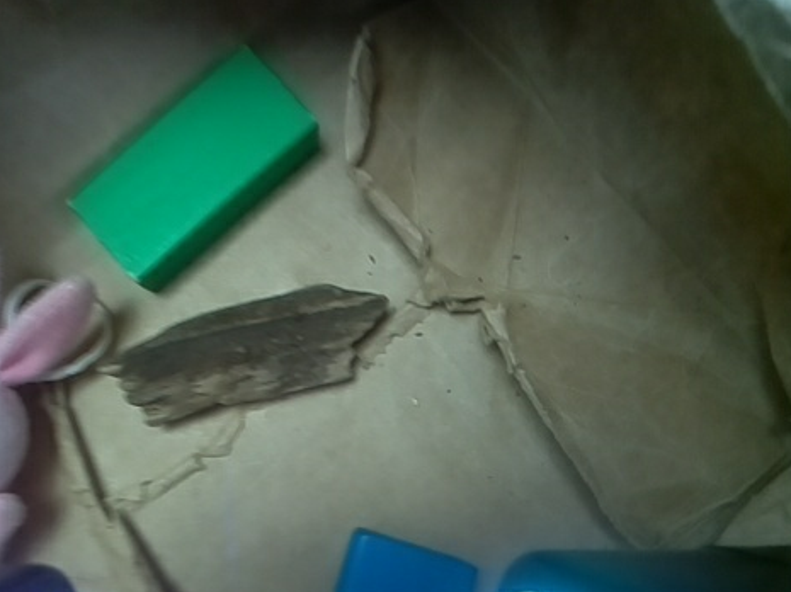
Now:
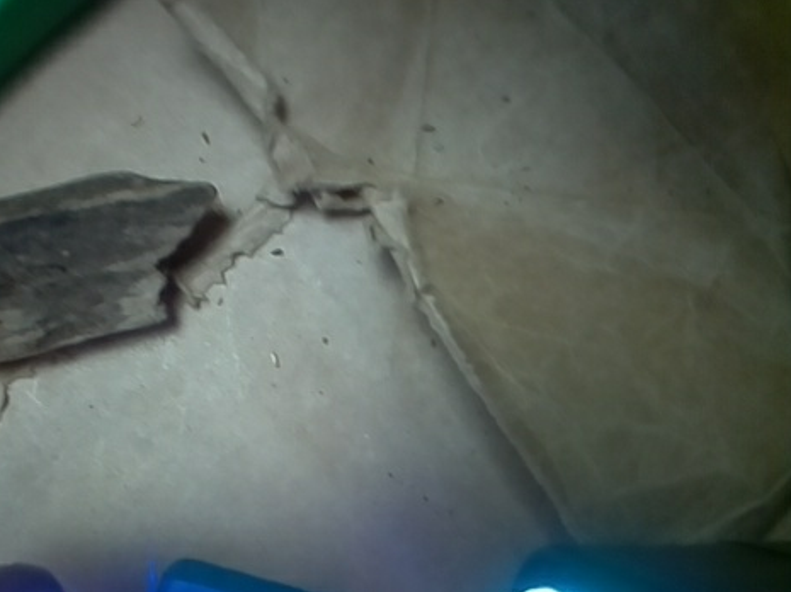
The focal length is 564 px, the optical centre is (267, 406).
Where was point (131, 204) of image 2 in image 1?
[340, 309]
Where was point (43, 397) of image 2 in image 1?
[266, 422]
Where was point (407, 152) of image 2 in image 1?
[503, 273]
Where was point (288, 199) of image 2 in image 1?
[428, 303]
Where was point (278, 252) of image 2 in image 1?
[419, 334]
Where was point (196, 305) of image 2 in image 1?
[366, 366]
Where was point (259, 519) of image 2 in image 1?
[405, 503]
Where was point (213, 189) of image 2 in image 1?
[386, 299]
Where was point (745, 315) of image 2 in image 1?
[721, 379]
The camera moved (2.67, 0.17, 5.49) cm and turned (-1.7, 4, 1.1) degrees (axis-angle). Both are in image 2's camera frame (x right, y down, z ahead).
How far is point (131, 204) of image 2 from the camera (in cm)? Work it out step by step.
In image 1: (340, 309)
Lens distortion: small
Without the rotation = (340, 309) rotated by (1.7, -4, -1.1) degrees = (299, 291)
Parallax in x = 299 - 131 = 168 px
Pixels from centre = 299 - 267 = 32 px
Depth = (focal length * move right - pixels from centre * move ahead) / parallax = (564 * 2.67 - 32 * 5.49) / 168 = (1505.88 - 175.68) / 168 = 1330.2 / 168 = 7.9 cm
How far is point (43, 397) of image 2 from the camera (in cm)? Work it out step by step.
In image 1: (266, 422)
Lens distortion: small
Without the rotation = (266, 422) rotated by (1.7, -4, -1.1) degrees = (227, 406)
Parallax in x = 227 - 43 = 184 px
Pixels from centre = 227 - 267 = -40 px
Depth = (focal length * move right - pixels from centre * move ahead) / parallax = (564 * 2.67 - (-40) * 5.49) / 184 = (1505.88 - (-219.6)) / 184 = 1725.48 / 184 = 9.4 cm
